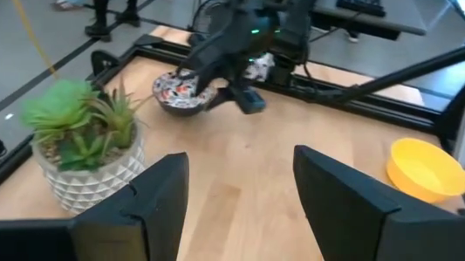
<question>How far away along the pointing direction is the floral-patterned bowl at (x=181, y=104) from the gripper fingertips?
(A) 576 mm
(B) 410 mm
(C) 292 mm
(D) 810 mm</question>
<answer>B</answer>
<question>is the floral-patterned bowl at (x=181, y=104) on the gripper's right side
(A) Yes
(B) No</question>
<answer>B</answer>
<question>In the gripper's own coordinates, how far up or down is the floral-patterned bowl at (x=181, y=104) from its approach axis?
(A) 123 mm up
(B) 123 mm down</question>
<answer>B</answer>
